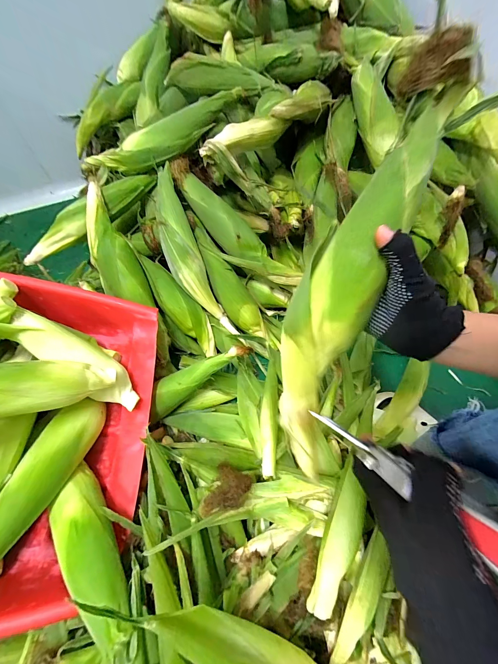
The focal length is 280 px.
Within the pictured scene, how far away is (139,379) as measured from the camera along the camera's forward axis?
0.460 m

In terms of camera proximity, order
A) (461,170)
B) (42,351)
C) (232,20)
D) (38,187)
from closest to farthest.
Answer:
1. (42,351)
2. (461,170)
3. (232,20)
4. (38,187)

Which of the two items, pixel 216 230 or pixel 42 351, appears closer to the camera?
pixel 42 351

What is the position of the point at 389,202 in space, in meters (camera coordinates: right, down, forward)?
(0.125, -0.115, 0.248)

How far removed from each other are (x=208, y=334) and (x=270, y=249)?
0.870 feet

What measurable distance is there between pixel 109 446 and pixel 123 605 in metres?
0.205

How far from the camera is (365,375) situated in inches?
19.49

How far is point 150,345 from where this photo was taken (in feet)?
1.598

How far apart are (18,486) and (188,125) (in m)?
0.630

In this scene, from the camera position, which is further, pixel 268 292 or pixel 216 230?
pixel 268 292

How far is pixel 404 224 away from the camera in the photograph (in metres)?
0.251

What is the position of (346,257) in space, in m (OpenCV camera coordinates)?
(0.091, -0.070, 0.261)

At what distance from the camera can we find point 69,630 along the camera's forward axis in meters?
0.309

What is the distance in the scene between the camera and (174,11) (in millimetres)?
666

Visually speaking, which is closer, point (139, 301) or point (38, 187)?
point (139, 301)

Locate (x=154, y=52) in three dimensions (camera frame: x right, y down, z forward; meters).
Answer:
(-0.235, -0.696, 0.695)

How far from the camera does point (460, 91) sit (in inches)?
9.15

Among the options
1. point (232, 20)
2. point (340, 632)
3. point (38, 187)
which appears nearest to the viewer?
point (340, 632)

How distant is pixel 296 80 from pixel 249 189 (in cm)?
28.1

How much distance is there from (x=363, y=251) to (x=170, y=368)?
0.419 m

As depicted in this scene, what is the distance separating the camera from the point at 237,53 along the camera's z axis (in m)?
0.651

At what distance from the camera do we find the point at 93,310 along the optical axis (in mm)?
486

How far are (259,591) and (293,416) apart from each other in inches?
7.73
